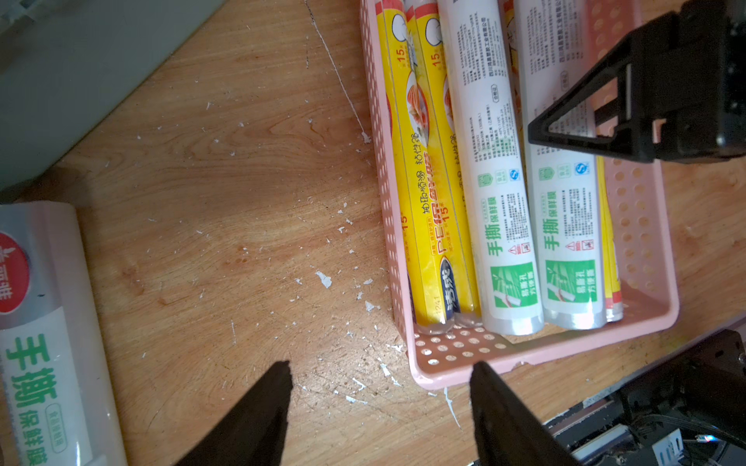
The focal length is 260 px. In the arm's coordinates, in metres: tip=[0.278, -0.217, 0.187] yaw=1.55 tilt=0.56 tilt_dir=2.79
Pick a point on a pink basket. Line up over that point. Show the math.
Pink basket: pixel (444, 356)
Going straight down, the gripper lands at: (342, 290)
Offset right in the picture ~ 0.079 m
Offset up in the picture ~ -0.042 m
Picture right, in the arm's axes = (cos(yaw), sin(yaw)) = (cos(1.55), sin(1.55)) = (0.021, 1.000)
Picture up, in the arm's axes = (-sin(yaw), cos(yaw)) = (-1.000, 0.021)
Move = offset right * picture right + offset up * picture up = 0.079 * (0.021, 1.000) + (-0.042) * (-1.000, 0.021) = (0.044, 0.078) m
Target = tip + move = (0.278, -0.217) + (0.044, 0.078) = (0.322, -0.139) m
Distance to move = sqrt(0.044**2 + 0.078**2) = 0.090 m
Lined up before the move (within 0.02 m)? 0.090 >= 0.02, so no
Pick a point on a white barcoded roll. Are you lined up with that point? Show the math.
White barcoded roll: pixel (478, 63)
Going straight down, the gripper lands at: (342, 290)
Offset right in the picture ~ 0.099 m
Offset up in the picture ~ 0.177 m
Picture right, in the arm's axes = (cos(yaw), sin(yaw)) = (cos(1.55), sin(1.55)) = (0.021, 1.000)
Picture up, in the arm's axes = (-sin(yaw), cos(yaw)) = (-1.000, 0.021)
Move = offset right * picture right + offset up * picture up = 0.099 * (0.021, 1.000) + 0.177 * (-1.000, 0.021) = (-0.175, 0.103) m
Target = tip + move = (0.278, -0.217) + (-0.175, 0.103) = (0.103, -0.114) m
Distance to move = sqrt((-0.175)**2 + 0.103**2) = 0.203 m
Lined up (within 0.02 m)? 0.203 >= 0.02, so no
